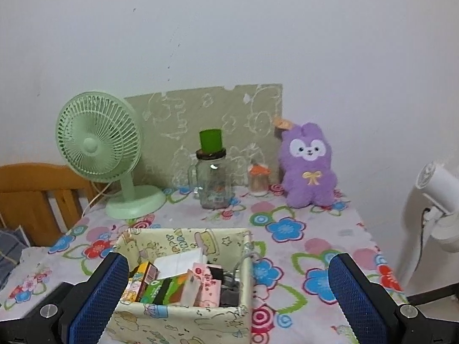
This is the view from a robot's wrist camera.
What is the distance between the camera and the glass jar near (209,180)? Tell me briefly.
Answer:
That's 0.601 m.
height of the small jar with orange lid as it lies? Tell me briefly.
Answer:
Its top is 0.081 m up.
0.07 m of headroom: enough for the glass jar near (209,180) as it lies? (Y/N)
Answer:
N
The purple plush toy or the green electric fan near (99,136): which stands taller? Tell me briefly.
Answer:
It's the green electric fan.
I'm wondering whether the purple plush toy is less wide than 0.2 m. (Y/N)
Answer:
Y
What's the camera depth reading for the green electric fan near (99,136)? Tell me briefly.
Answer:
Around 0.488 m.
